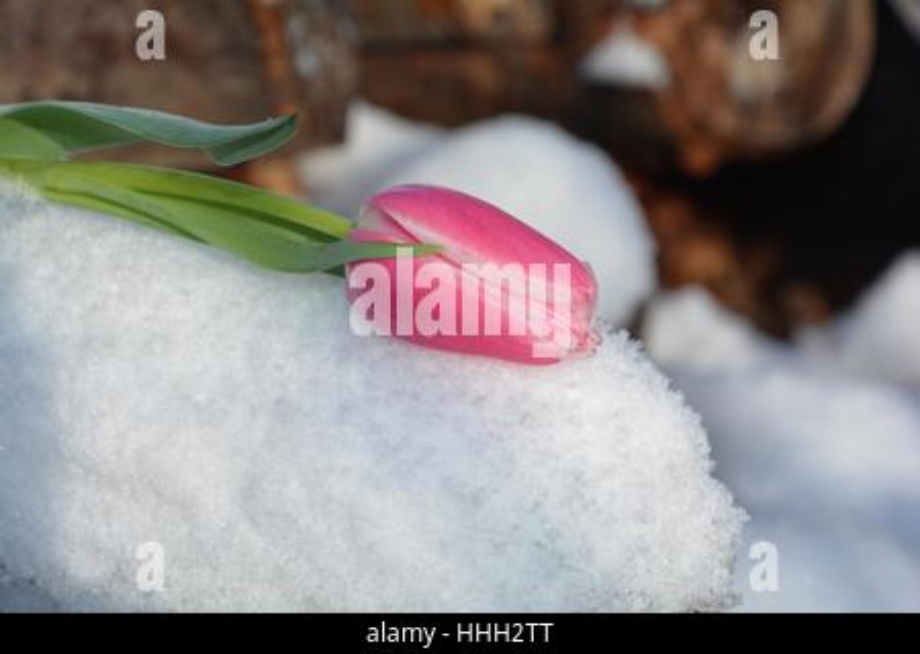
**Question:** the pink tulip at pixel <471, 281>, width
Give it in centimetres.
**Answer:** 3

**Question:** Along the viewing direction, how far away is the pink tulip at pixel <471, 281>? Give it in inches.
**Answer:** 19

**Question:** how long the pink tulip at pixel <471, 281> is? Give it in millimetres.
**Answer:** 56

